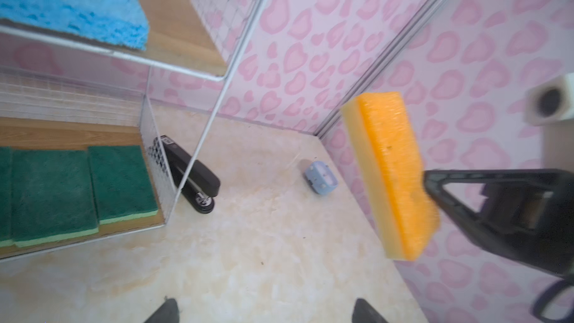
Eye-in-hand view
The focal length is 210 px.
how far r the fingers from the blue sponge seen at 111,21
6.1 in.
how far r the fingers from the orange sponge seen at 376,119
5.5 in.
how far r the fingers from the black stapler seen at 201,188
12.7 in.
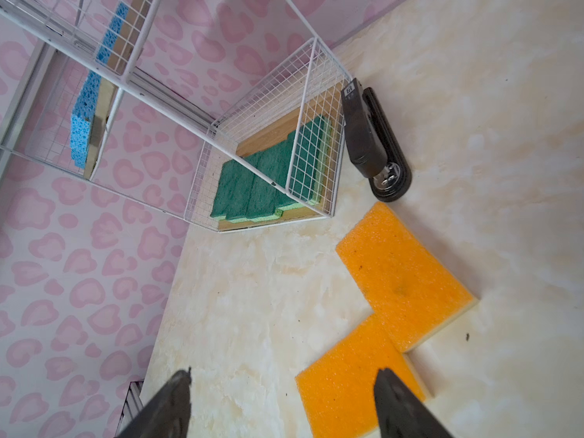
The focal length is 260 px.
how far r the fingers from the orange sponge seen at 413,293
6.5 in.
